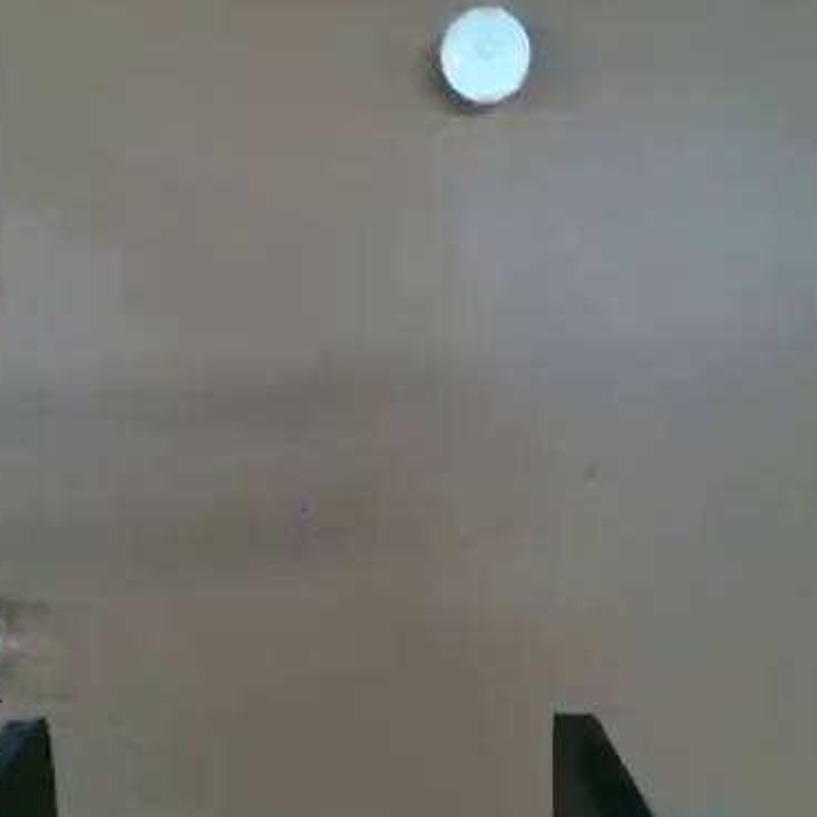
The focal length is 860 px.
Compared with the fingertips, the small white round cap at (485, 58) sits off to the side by 8.1 centimeters right.
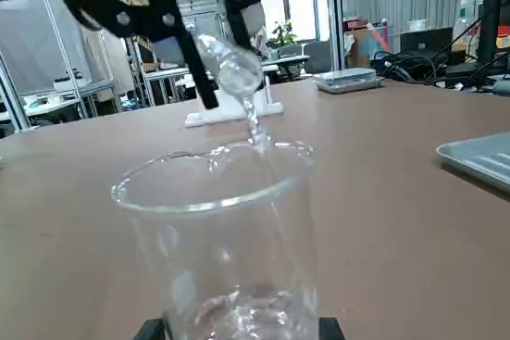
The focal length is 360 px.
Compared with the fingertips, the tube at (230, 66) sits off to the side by 1.4 centimeters left.
